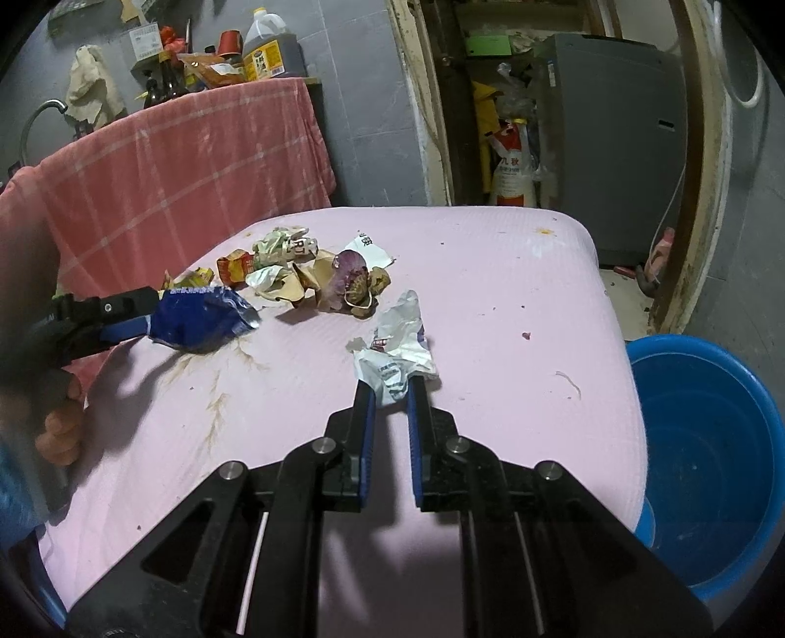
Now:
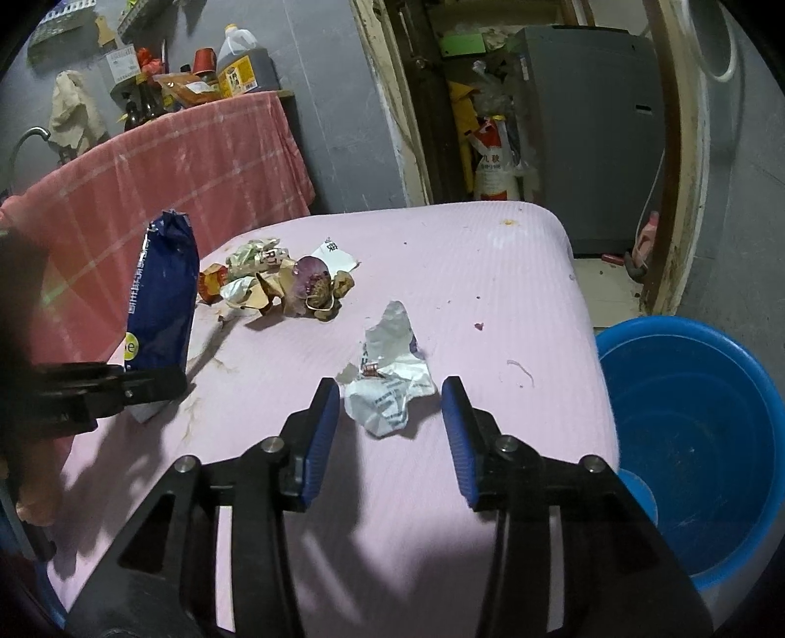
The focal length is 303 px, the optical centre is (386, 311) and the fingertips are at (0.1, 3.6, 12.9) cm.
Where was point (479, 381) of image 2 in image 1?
[525, 389]
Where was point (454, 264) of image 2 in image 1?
[495, 270]
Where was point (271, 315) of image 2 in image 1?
[303, 308]
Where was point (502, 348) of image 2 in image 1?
[548, 359]
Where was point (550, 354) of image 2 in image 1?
[593, 369]
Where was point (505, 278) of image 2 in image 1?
[546, 289]
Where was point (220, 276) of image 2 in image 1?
[245, 263]
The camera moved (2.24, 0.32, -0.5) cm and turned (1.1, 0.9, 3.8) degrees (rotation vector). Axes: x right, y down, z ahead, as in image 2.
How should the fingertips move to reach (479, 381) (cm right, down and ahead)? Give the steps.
Match in image 1: (525, 389)
Lens distortion: too large to triangulate
Depth ≈ 12.2 cm
Right of the camera ≈ 4.0 cm
Down from the camera ≈ 3.0 cm
Offset = (right, down, depth) - fingertips = (4.0, 3.0, 12.2) - (0.1, 3.6, 12.9) = (3.9, -0.6, -0.7) cm
Would closing now pinch that exact spot? maybe
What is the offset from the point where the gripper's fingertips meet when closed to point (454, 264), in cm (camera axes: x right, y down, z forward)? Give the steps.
Match in image 1: (495, 270)
Lens distortion: too large to triangulate
Depth ≈ 20.1 cm
Right of the camera = (x - centre x) · depth / focal length = (454 - 386) · 20.1 / 303 = 4.5 cm
Down from the camera = (y - centre y) · depth / focal length = (264 - 311) · 20.1 / 303 = -3.1 cm
Offset = (right, down, depth) - fingertips = (4.5, -3.1, 20.1) - (0.1, 3.6, 12.9) = (4.4, -6.7, 7.2) cm
Would closing now pinch that exact spot? no
